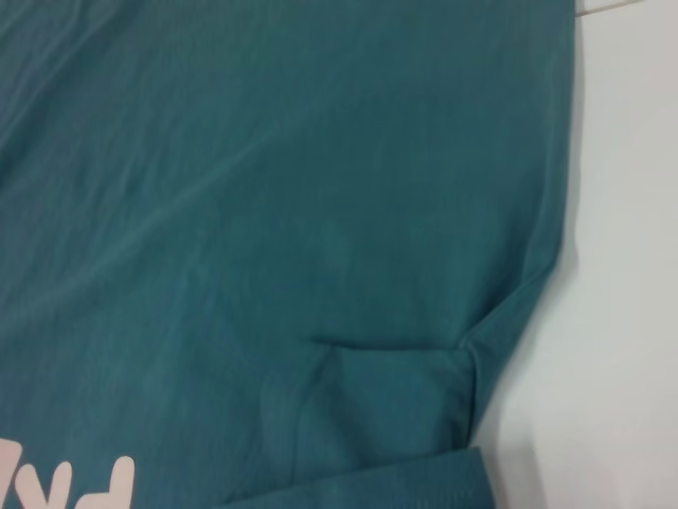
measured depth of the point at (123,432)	11.3 inches
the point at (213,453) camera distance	10.4 inches
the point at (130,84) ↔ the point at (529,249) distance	11.1 inches
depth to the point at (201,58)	15.2 inches
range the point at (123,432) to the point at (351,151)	6.5 inches
